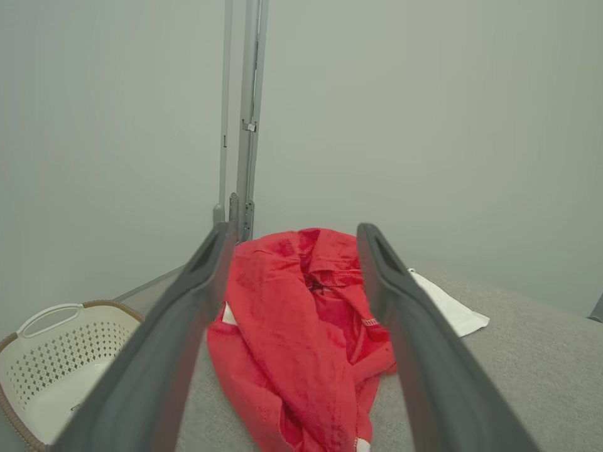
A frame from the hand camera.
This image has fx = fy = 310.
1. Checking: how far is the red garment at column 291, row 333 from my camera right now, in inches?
Around 11.2 in
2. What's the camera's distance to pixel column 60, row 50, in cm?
Around 45.5 cm
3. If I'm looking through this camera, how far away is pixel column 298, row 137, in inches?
Around 35.7 in
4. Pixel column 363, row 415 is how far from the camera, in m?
Around 0.244 m
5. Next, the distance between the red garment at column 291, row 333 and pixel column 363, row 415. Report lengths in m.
Around 0.086 m
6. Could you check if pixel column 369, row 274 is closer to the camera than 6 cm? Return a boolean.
False
